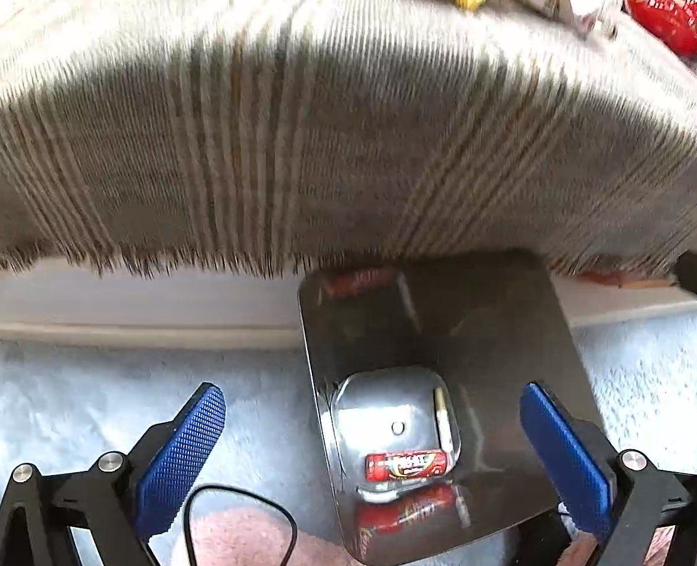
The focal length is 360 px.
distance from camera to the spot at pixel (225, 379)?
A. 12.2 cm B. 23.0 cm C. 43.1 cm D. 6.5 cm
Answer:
C.
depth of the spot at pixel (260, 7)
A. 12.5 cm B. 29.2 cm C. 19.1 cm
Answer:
A.
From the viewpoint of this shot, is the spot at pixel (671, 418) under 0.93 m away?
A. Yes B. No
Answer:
A.
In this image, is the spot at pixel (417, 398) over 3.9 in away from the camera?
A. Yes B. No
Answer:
A.
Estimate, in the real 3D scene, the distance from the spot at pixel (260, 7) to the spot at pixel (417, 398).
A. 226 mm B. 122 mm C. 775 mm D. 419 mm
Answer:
A.
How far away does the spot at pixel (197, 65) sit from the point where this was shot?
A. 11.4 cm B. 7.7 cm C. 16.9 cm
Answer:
A.
